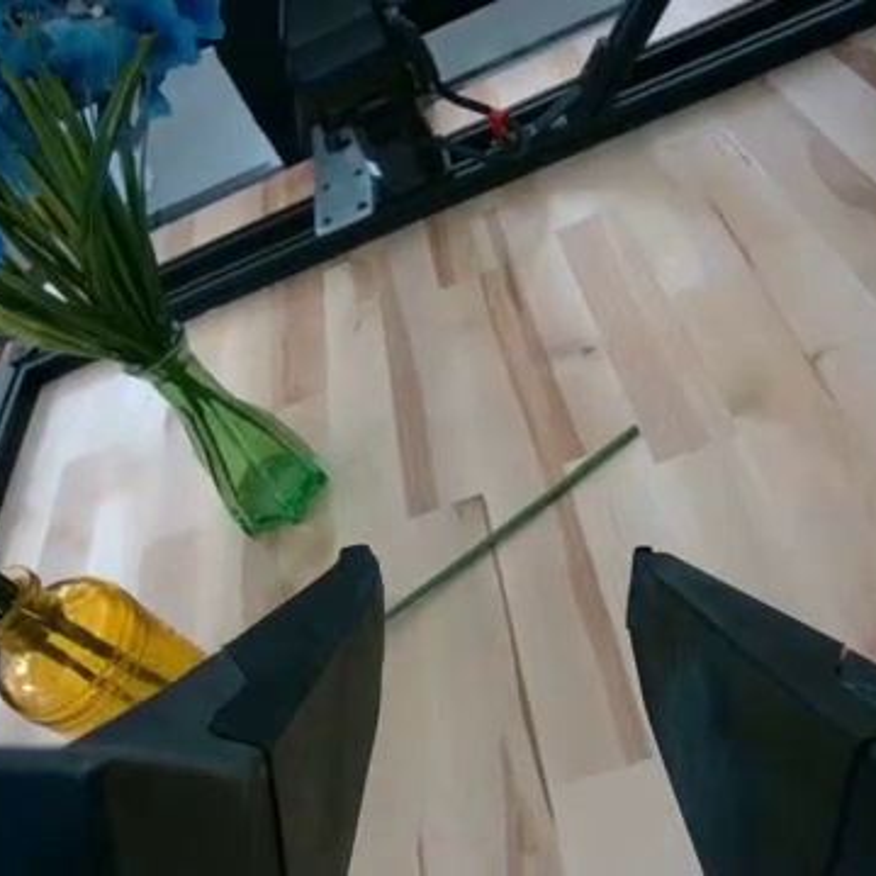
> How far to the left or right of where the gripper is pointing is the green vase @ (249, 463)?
0.116 m left.
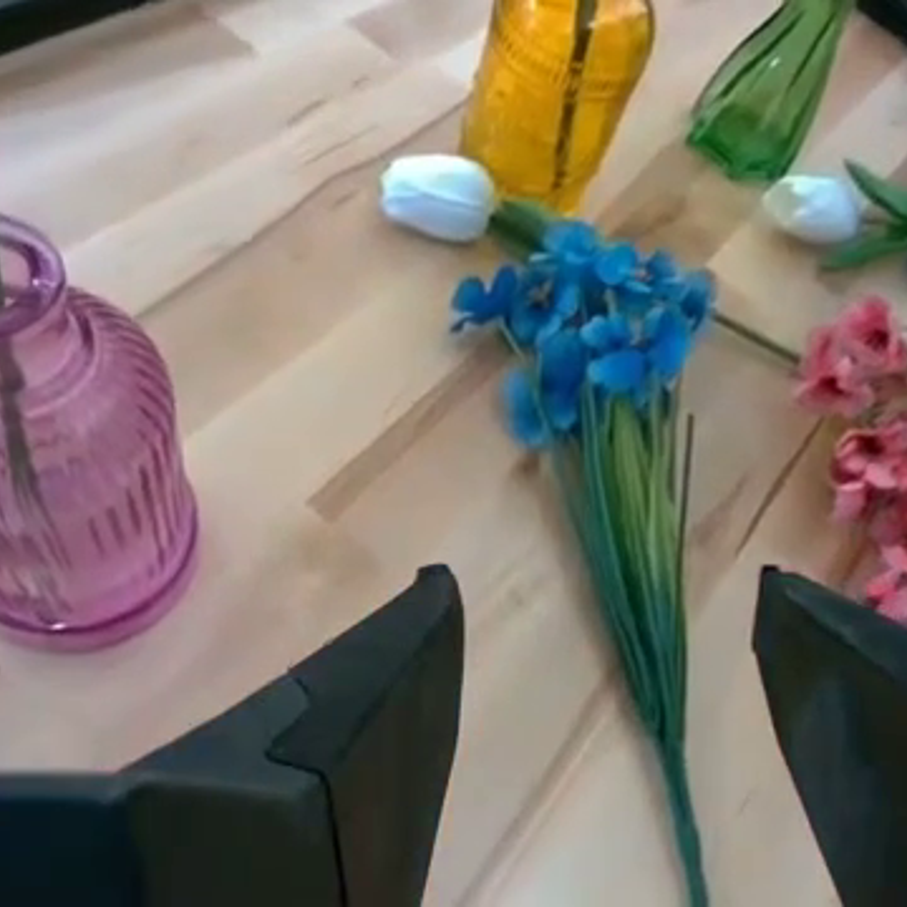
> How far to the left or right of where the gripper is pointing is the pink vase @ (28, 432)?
0.112 m left.
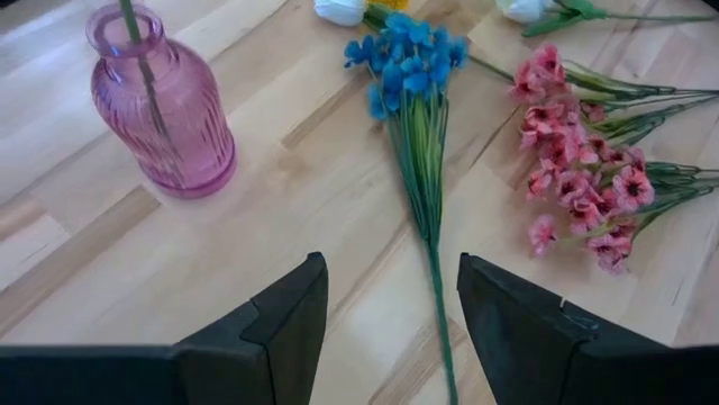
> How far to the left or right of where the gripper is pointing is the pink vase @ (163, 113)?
0.111 m left.
